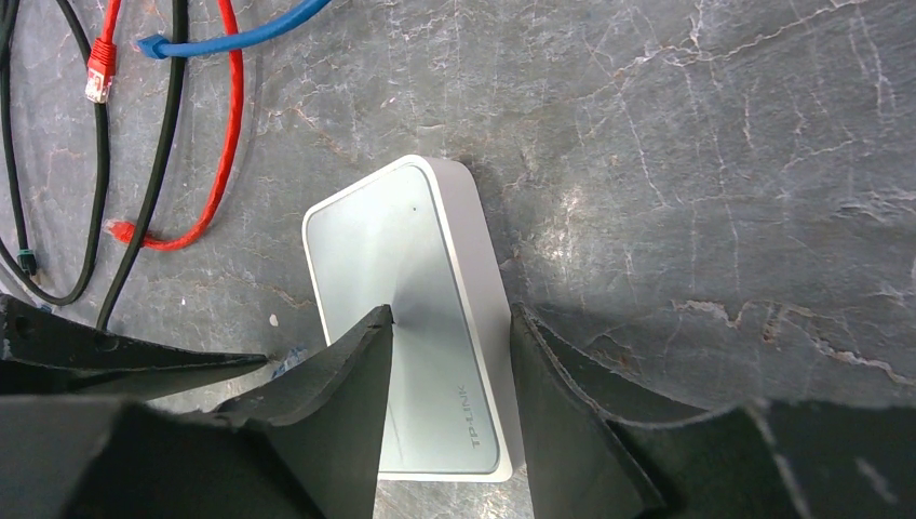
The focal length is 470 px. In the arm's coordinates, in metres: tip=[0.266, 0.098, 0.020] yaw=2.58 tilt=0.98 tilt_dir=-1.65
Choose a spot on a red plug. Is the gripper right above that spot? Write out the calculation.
Red plug: at (103, 56)
Where the gripper would land: (452, 314)
Offset right in the image ≈ -0.294 m
Offset up in the image ≈ 0.147 m
Image right, in the arm's axes = (cos(yaw), sin(yaw)) = (cos(2.58), sin(2.58)) = (-0.846, 0.533)
Image up, in the arm's axes = (-sin(yaw), cos(yaw)) = (-0.533, -0.846)
Move = offset right × image right + offset up × image up = -0.294 × (-0.846, 0.533) + 0.147 × (-0.533, -0.846) = (0.170, -0.281) m
Target = tip + move = (0.266, 0.098) + (0.170, -0.281) = (0.436, -0.183) m
Length of the move = √(0.170² + (-0.281)²) = 0.328 m
Lined up (within 0.02 m)? 0.328 ≥ 0.02, so no
